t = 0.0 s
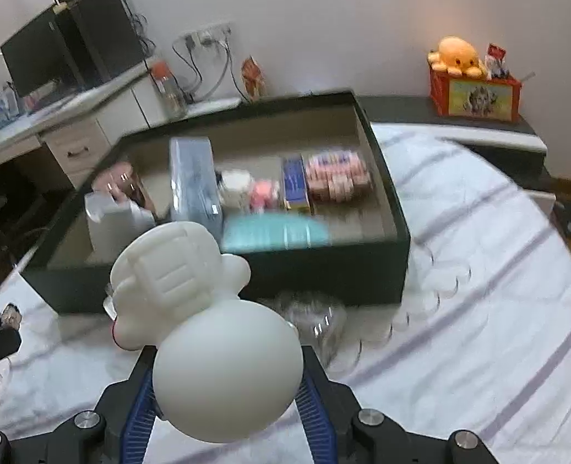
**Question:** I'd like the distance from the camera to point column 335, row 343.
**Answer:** 17.9 cm

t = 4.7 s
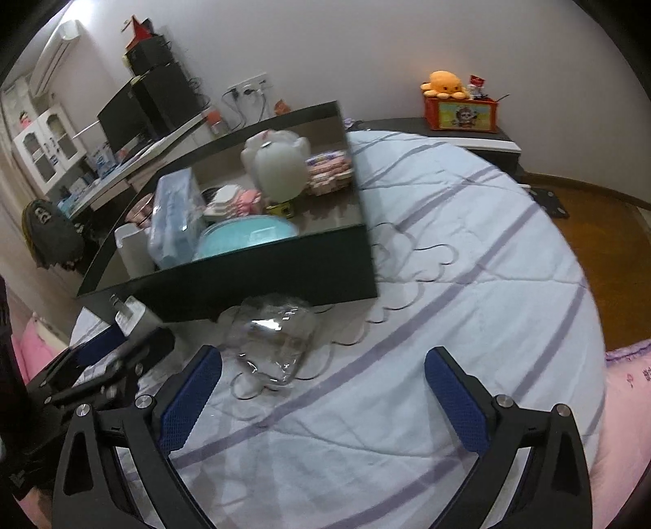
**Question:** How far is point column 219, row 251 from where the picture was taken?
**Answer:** 15.1 cm

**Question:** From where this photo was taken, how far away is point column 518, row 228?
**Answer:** 13.8 cm

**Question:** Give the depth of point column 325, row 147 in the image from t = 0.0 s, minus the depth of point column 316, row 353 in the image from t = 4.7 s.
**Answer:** 22.6 cm

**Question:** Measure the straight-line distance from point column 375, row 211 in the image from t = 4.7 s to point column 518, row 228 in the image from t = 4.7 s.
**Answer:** 11.3 cm

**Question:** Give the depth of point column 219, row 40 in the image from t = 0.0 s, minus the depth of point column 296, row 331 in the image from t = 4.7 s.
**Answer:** 110.1 cm

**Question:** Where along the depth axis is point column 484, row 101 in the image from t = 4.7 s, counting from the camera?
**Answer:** 69.7 cm

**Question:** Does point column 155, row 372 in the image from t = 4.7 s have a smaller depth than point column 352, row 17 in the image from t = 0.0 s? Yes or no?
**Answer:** yes

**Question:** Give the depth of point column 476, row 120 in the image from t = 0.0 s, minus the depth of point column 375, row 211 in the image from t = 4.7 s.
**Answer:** 85.0 cm

